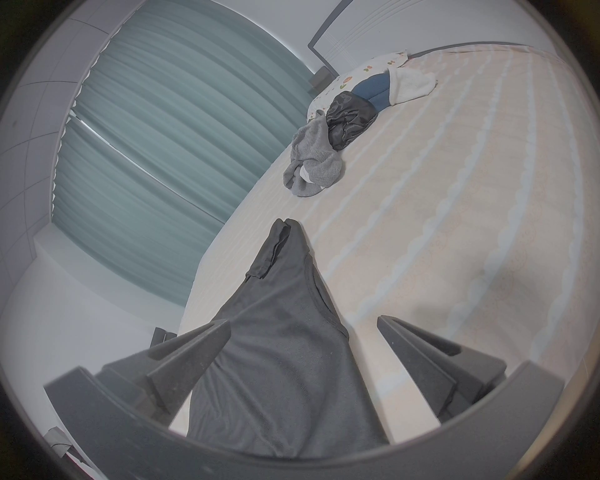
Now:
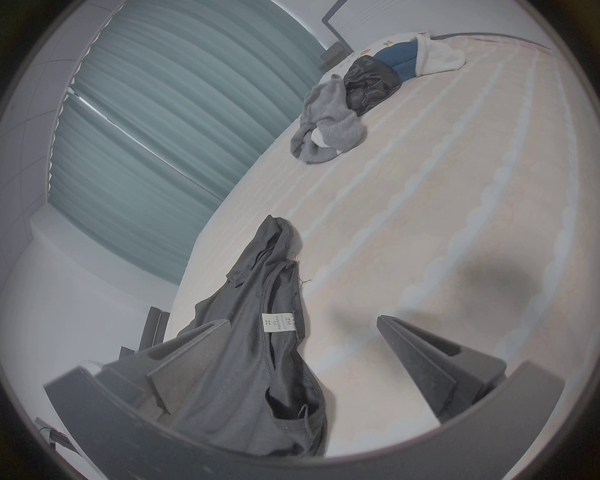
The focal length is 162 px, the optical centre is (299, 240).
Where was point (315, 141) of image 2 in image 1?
[303, 177]
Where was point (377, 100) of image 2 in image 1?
[356, 133]
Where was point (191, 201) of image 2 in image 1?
[193, 224]
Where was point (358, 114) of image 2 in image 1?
[339, 150]
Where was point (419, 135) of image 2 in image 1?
[384, 173]
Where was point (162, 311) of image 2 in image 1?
[167, 332]
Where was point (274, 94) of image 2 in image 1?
[268, 120]
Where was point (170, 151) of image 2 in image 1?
[172, 177]
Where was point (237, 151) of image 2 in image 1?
[235, 176]
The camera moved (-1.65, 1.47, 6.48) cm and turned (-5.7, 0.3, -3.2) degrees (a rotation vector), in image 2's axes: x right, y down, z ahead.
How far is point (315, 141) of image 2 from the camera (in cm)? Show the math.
Same point in image 1: (303, 177)
Lens distortion: too large to triangulate
Depth: about 31.5 cm
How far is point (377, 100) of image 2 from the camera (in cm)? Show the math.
Same point in image 1: (356, 133)
Lens distortion: too large to triangulate
Depth: about 28.2 cm
